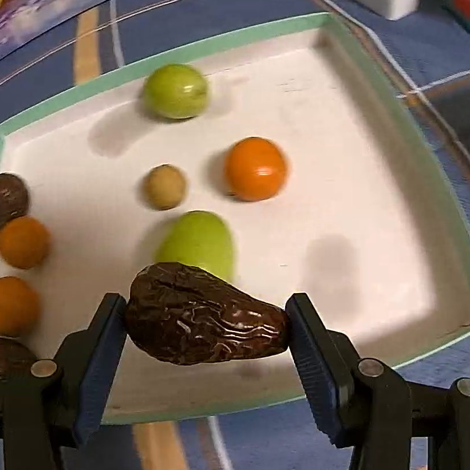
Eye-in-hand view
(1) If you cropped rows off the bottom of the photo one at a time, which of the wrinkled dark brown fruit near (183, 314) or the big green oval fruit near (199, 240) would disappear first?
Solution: the wrinkled dark brown fruit
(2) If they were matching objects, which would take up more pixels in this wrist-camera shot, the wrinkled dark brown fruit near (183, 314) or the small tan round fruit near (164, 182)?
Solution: the wrinkled dark brown fruit
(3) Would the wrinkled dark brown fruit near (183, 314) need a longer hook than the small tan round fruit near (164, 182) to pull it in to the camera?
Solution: no
